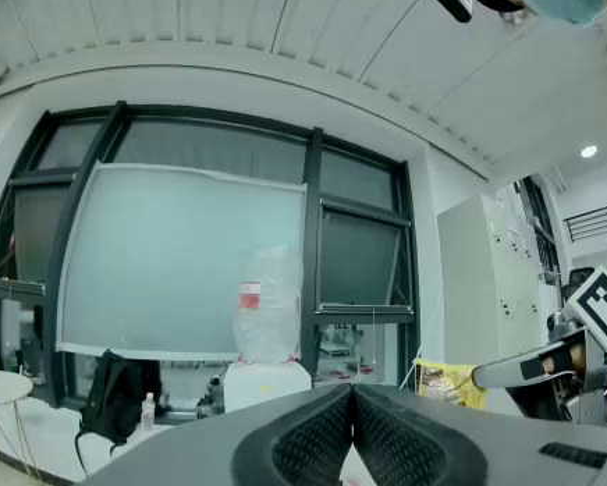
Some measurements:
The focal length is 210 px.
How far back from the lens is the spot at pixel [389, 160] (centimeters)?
About 221.2 cm.

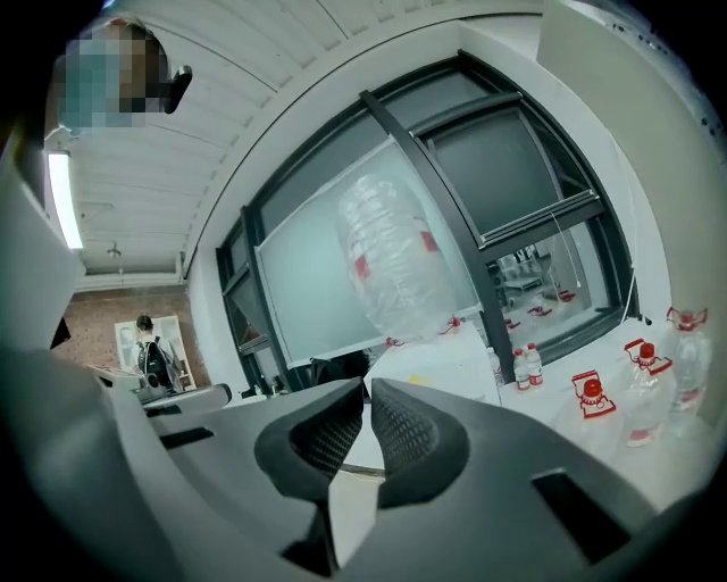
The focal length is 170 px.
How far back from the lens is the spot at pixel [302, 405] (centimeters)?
About 7.2 cm.

